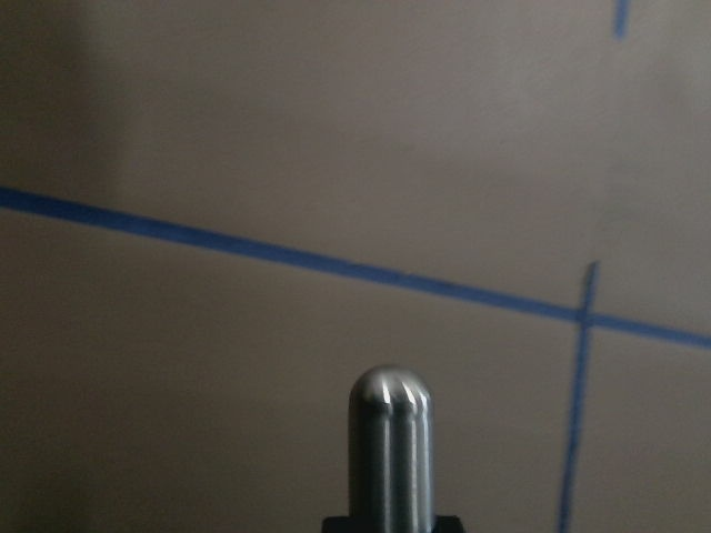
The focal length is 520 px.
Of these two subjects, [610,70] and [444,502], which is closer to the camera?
[444,502]

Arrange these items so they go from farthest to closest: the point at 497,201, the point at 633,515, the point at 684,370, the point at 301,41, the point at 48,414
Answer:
the point at 684,370 → the point at 633,515 → the point at 497,201 → the point at 301,41 → the point at 48,414

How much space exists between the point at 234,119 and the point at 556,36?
257 mm

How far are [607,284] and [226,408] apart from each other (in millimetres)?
292

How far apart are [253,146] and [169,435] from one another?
0.562 feet

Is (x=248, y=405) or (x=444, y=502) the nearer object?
(x=248, y=405)

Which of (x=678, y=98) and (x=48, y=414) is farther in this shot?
(x=678, y=98)

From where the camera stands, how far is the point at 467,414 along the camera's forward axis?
0.347 meters

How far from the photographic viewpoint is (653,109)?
1.395ft

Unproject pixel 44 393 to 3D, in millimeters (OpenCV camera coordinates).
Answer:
(-159, 64, 264)

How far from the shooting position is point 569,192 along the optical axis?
0.387 m

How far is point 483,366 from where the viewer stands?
354 millimetres

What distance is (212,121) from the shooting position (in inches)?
11.78

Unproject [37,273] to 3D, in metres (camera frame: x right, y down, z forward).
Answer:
(-0.164, 0.002, 0.265)

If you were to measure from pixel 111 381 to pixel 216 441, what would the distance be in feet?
0.215

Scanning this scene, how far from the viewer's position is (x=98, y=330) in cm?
27.4

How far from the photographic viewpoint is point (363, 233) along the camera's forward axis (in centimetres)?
32.8

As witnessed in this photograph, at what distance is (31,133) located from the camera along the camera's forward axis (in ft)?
0.876

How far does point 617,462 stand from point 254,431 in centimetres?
27.6

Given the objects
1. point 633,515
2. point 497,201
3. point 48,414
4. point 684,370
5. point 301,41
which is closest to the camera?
point 48,414

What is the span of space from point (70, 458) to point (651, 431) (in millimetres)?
404

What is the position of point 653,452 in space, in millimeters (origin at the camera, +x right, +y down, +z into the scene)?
(233, 143, 403)

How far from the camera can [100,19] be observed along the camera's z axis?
0.281 meters
